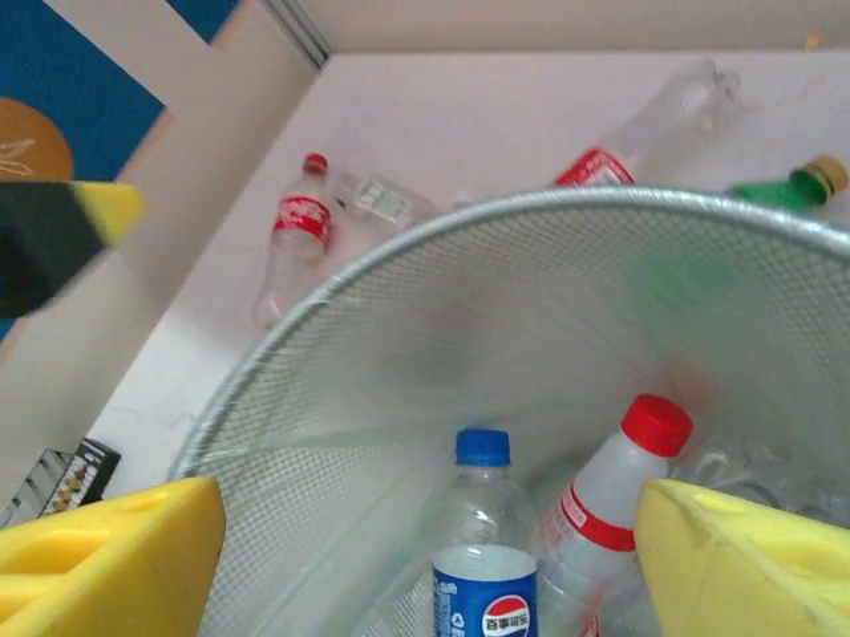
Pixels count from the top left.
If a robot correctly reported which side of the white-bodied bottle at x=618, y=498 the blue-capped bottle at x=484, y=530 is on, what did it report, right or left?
left

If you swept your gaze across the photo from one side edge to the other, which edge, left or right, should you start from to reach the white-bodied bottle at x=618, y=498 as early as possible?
right

